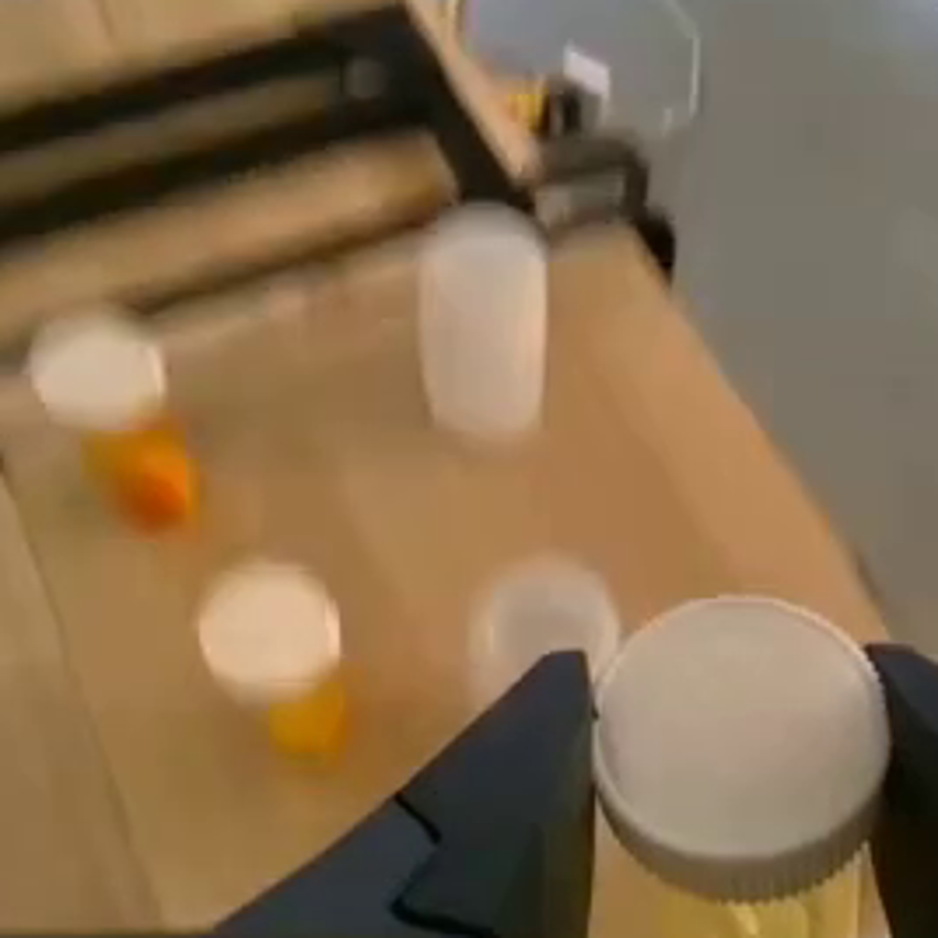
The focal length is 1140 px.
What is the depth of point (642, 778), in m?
0.092
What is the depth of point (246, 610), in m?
0.228
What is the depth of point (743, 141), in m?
1.797
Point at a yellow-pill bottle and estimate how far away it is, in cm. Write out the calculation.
Position in the image: (740, 698)
Edges: (621, 836), (866, 836)
Size in the image = 866 - 621 = 245 px
Actual size ~ 1.9 cm
Distance from the camera = focal length * actual size / size in the image = 1140 * 1.9 / 245 = 8.8 cm
